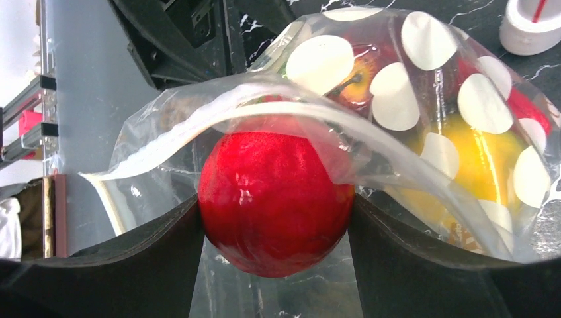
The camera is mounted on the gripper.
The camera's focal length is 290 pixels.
In camera coordinates, point (337, 272) has a depth of 26.6 cm.
When point (100, 34) and the red fruit seen at (274, 218) are compared by distance to the camera, the closer is the red fruit seen at (274, 218).
The distance from the camera to point (347, 161) is 11.3 cm.
A string stretched from point (347, 161) to the red fruit seen at (274, 218) would measure 3.6 cm.
The straight-line distance between point (337, 272) and point (38, 142) is 72.4 cm.
In camera coordinates, point (98, 45) has a depth of 54.0 cm.
